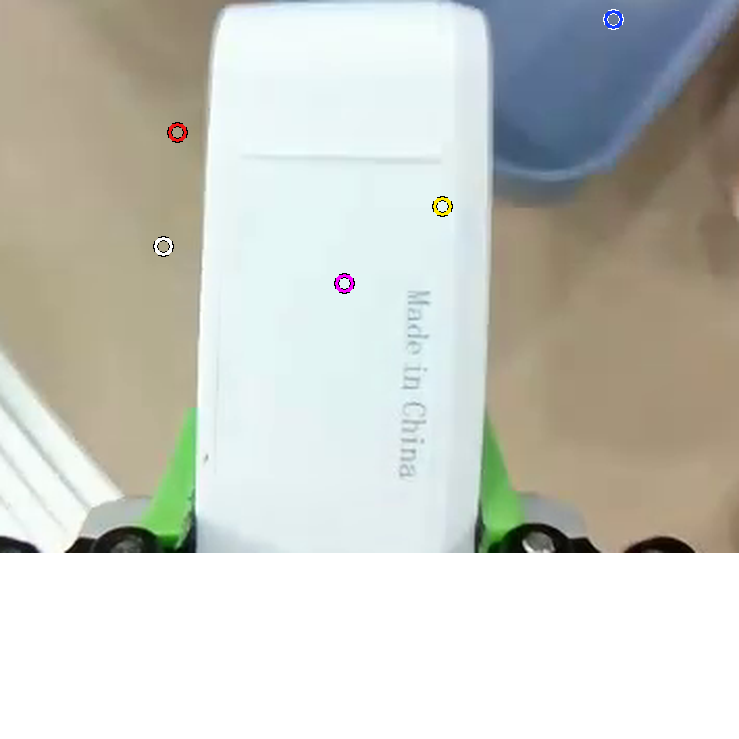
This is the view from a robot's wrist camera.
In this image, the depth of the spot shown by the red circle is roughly 0.401 meters.
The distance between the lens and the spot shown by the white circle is 0.397 meters.
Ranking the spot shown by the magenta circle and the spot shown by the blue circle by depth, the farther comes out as the spot shown by the blue circle.
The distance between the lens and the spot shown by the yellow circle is 0.124 meters.
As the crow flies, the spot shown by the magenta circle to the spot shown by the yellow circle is 0.021 meters.
